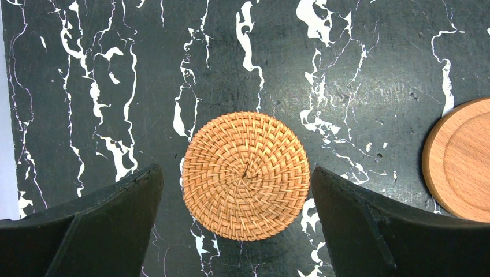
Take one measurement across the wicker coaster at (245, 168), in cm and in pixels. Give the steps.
Physical span ≈ 9.7 cm
Edge pixels: (245, 112), (245, 240)
Apparent span = 240 - 112 = 128 px
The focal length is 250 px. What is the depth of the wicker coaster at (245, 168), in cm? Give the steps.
Distance from the camera = focal length × physical span / apparent span = 250 × 9.7 / 128 = 18.9 cm
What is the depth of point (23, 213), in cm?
21.4
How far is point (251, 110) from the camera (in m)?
0.191
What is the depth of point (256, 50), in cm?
18.9
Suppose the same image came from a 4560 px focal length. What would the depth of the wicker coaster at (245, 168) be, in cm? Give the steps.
Distance from the camera = focal length × physical span / apparent span = 4560 × 9.7 / 128 = 345.6 cm
